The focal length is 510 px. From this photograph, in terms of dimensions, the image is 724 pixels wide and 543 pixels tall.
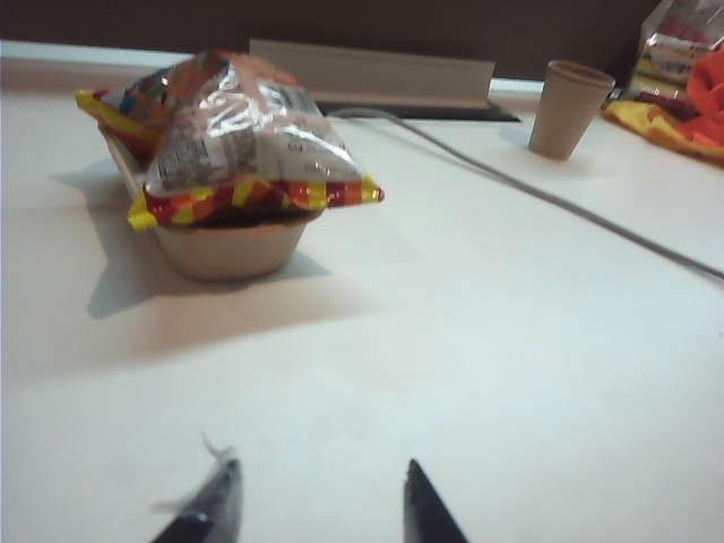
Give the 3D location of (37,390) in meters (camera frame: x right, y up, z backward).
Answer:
(-0.153, -0.054, -0.237)

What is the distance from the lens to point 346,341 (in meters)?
0.303

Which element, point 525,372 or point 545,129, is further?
point 545,129

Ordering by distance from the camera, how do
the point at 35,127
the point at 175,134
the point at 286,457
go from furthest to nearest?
the point at 35,127 → the point at 175,134 → the point at 286,457

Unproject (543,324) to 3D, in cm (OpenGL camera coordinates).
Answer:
(11.9, -3.5, -35.5)

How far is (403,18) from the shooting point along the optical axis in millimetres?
699

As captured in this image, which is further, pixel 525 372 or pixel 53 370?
pixel 525 372

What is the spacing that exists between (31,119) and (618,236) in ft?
1.798

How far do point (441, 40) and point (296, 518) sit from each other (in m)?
0.702

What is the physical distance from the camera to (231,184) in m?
0.273

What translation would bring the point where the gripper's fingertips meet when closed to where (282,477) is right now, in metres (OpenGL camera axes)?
(-0.030, -0.052, -0.130)

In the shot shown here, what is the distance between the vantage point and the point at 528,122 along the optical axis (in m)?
0.751

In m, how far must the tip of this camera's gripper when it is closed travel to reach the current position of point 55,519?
0.157

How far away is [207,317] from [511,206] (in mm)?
325

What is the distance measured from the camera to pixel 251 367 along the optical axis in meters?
0.273

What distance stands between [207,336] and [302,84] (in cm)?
46.6

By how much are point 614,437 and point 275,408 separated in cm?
18.4

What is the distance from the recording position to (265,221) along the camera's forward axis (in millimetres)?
298

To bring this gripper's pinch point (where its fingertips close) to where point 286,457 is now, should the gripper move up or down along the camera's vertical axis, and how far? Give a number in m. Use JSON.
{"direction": "down", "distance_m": 0.046}

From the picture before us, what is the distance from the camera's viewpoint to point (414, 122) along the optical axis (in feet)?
2.144

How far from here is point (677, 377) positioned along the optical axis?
336 mm

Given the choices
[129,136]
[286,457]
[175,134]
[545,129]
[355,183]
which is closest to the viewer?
[286,457]

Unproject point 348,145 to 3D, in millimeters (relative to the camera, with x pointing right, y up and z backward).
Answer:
(-24, 137, -550)

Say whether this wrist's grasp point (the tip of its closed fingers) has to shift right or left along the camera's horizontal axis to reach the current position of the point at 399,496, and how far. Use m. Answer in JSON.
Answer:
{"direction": "right", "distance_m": 0.022}

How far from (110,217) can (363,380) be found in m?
0.216

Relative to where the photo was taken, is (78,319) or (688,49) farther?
(688,49)

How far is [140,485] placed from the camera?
21.0cm
